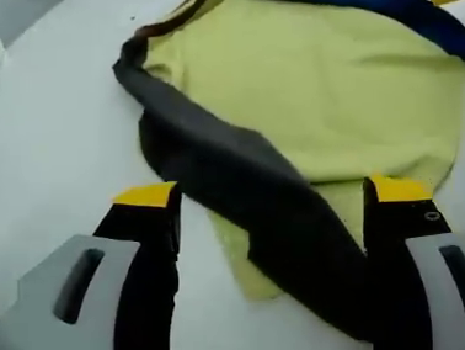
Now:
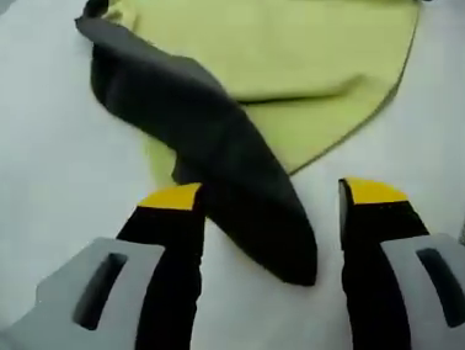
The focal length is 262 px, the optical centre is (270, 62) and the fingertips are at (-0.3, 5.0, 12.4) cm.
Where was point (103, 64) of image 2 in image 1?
[161, 139]
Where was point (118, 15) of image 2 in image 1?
[164, 69]
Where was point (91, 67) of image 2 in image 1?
[139, 129]
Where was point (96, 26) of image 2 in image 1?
[141, 84]
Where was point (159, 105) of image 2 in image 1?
[229, 187]
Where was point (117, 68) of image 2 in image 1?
[180, 147]
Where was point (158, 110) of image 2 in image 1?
[227, 192]
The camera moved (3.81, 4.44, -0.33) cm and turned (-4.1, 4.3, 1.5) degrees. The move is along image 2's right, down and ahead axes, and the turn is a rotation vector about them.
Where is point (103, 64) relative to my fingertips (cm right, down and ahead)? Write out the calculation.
Match in image 1: (161, 139)
Lens distortion: too large to triangulate
Depth ≈ 19.9 cm
Right of the camera ≈ -14.8 cm
Down from the camera ≈ 0.2 cm
Offset = (right, down, depth) - fingertips = (-14.8, 0.2, 19.9) - (-0.3, 5.0, 12.4) = (-14.5, -4.8, 7.5) cm
Would the fingertips close on that exact spot? no
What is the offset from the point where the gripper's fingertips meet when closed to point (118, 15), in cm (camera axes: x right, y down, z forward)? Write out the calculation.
Match in image 1: (164, 69)
Lens distortion: too large to triangulate
Depth ≈ 28.3 cm
Right of the camera ≈ -18.9 cm
Down from the camera ≈ -5.9 cm
Offset = (right, down, depth) - fingertips = (-18.9, -5.9, 28.3) - (-0.3, 5.0, 12.4) = (-18.6, -10.9, 15.9) cm
Would the fingertips close on that exact spot? no
